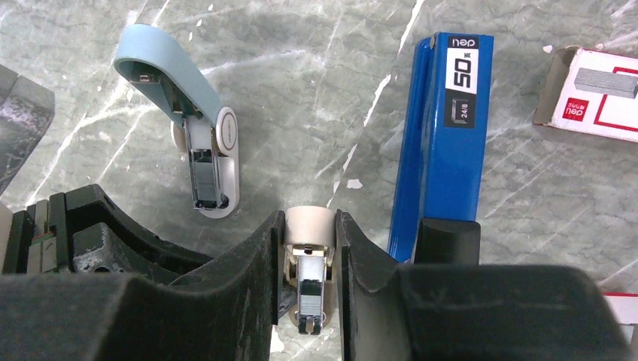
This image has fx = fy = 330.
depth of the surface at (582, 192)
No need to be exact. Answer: 18 centimeters
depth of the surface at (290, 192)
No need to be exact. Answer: 20 centimeters
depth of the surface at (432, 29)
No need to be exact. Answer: 17 centimeters
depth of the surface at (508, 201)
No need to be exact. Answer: 18 centimeters
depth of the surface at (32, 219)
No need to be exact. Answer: 13 centimeters
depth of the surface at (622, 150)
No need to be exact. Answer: 17 centimeters
